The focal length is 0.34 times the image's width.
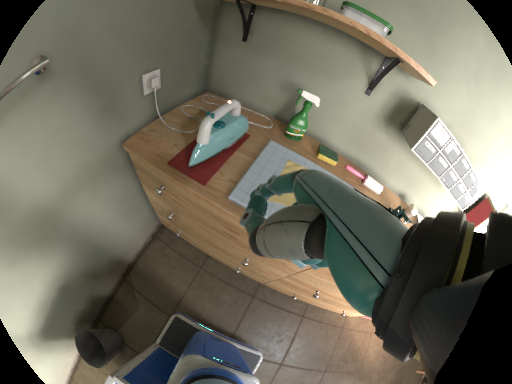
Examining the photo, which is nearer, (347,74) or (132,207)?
(347,74)

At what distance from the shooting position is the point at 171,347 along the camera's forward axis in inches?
21.95

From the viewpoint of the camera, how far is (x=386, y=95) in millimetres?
465

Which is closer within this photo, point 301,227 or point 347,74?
point 301,227

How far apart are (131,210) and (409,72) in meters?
1.344

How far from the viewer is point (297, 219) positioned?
90 mm

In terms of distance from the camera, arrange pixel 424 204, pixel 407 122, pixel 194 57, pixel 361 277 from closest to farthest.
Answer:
pixel 361 277
pixel 407 122
pixel 194 57
pixel 424 204

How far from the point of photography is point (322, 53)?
47.5 cm

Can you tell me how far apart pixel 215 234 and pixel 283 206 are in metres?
0.326

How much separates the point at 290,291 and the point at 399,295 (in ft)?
3.323

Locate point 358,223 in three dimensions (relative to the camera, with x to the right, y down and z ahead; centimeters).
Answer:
(4.3, 1.3, 6.3)

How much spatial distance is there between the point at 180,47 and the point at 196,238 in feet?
2.983

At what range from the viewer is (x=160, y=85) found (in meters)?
0.508

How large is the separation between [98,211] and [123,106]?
43.1 cm

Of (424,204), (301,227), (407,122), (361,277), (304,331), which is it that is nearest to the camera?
(361,277)

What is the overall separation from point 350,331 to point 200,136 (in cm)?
166.0

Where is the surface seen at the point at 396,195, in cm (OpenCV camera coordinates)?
(77.2, 1.9, 72.5)

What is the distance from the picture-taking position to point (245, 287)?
1.022 metres

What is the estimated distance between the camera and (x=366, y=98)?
0.520 m

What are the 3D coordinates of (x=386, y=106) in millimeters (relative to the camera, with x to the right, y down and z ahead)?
(529, -346, 495)

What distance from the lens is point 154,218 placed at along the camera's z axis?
38.70 inches

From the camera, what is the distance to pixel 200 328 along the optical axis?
2.205ft
